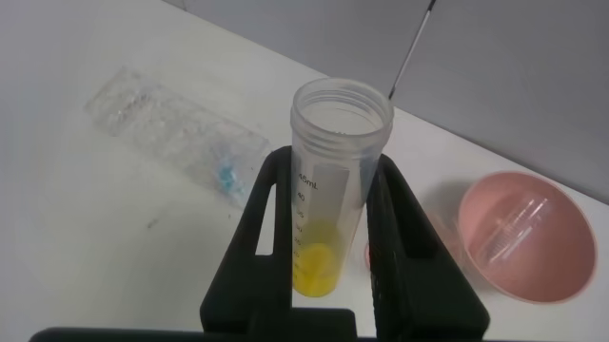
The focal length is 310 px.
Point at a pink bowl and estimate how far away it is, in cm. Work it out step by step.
Pixel: (544, 275)
Opposite edges: (486, 279), (569, 196)
Apparent span = √((569 - 486)² + (279 - 196)²) = 117 px
Physical span ≈ 13.6 cm
Distance = focal length · physical span / apparent span = 310 · 13.6 / 117 = 36.0 cm
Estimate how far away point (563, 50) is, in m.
0.293
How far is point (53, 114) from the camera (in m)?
0.489
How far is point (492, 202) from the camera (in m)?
0.401
